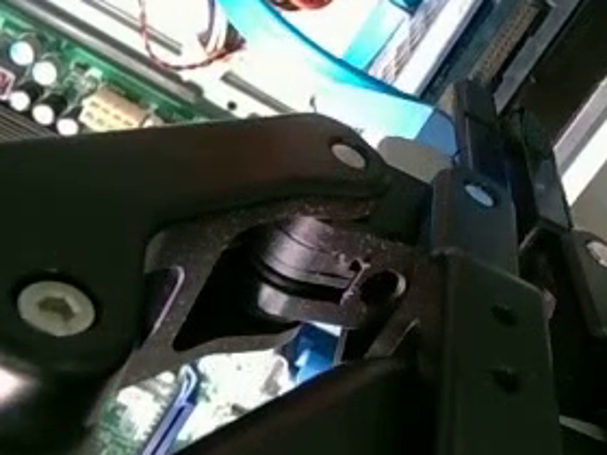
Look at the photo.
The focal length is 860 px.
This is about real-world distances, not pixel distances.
Q: What is the distance between point [454, 85] and point [540, 135], measured point to point?
A: 1.9 centimeters or so.
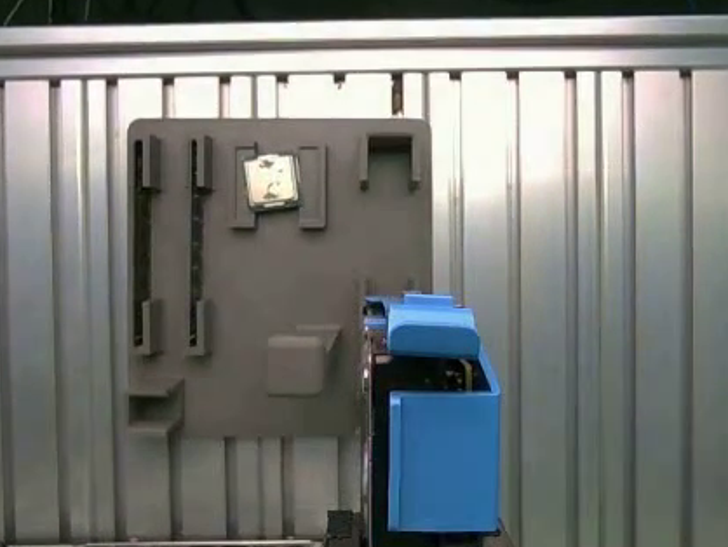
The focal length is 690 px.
Q: What is the distance between point [410, 368] and point [68, 302], measured point to point?
A: 41.8 centimeters or so.
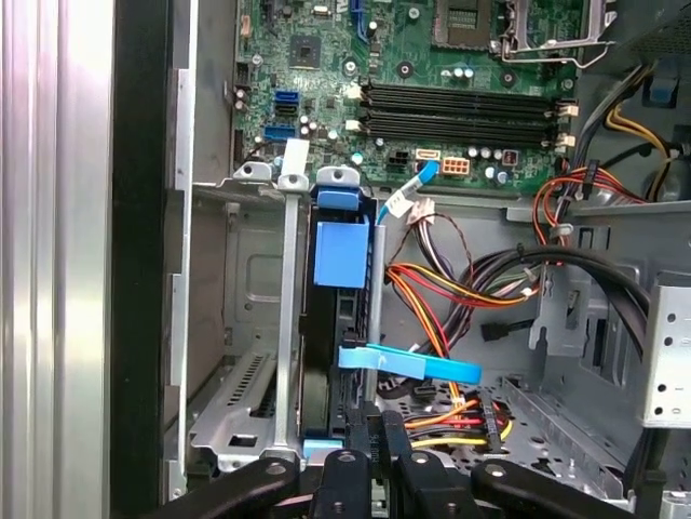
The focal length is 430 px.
Q: What is the distance between point [91, 370] and point [500, 328], measured point to point?
A: 32.5 centimeters or so.
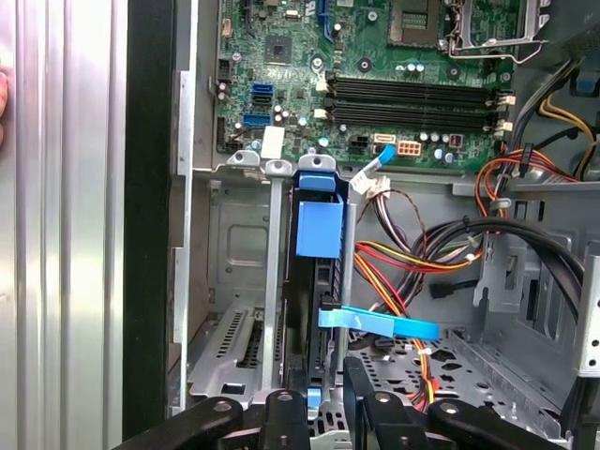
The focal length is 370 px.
Q: What is the distance between point [502, 401] and point [493, 40], measured point to point?
A: 26.4 centimeters or so.
